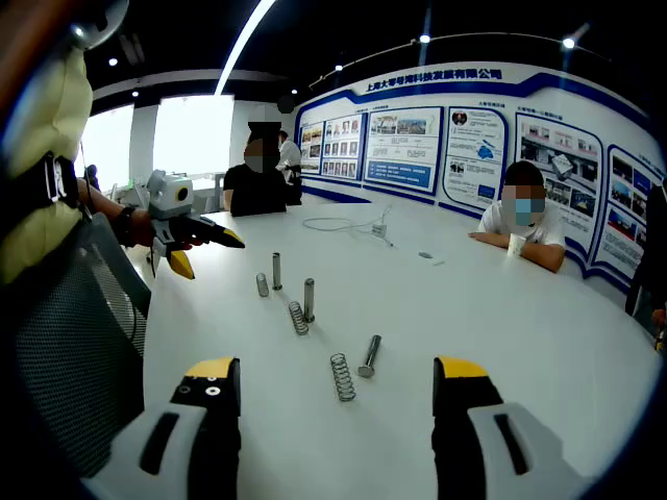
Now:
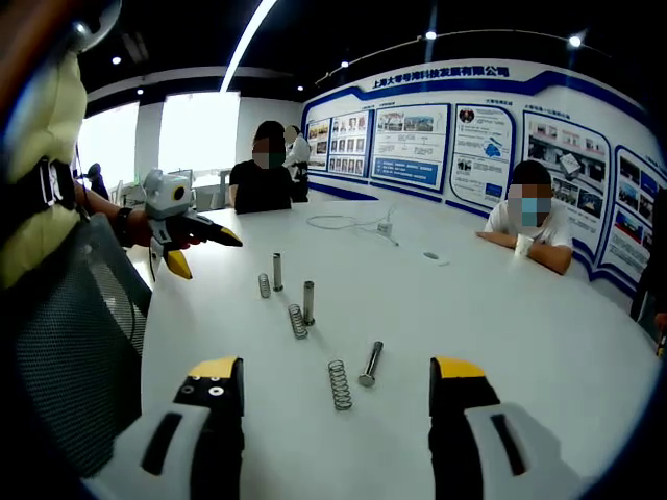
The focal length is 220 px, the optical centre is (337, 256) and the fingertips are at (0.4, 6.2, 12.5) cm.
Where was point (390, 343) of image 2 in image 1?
[387, 336]
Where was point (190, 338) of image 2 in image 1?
[191, 337]
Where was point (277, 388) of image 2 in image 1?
[280, 382]
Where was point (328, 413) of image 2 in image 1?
[330, 405]
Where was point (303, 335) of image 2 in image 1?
[304, 331]
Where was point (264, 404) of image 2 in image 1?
[262, 403]
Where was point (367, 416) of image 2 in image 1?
[368, 407]
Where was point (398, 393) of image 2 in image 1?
[398, 384]
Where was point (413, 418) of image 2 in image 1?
[414, 413]
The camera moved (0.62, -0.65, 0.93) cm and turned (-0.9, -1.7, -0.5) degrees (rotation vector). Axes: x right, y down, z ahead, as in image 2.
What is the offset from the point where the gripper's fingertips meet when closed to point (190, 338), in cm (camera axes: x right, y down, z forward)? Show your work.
Same point in image 1: (191, 337)
Lens distortion: too large to triangulate
Depth by eye ≈ 20.7 cm
Right of the camera ≈ -17.6 cm
Down from the camera ≈ 9.7 cm
From the fingertips = (right, down, depth) − fingertips = (-17.6, 9.7, 20.7) − (0.4, 6.2, 12.5) = (-18.0, 3.5, 8.2) cm
Between the fingers? no
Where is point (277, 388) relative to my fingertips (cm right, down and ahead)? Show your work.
Same point in image 1: (280, 382)
Lens distortion: too large to triangulate
Depth by eye ≈ 17.5 cm
Right of the camera ≈ -5.6 cm
Down from the camera ≈ 12.3 cm
From the fingertips = (right, down, depth) − fingertips = (-5.6, 12.3, 17.5) − (0.4, 6.2, 12.5) = (-6.0, 6.1, 5.0) cm
Between the fingers? no
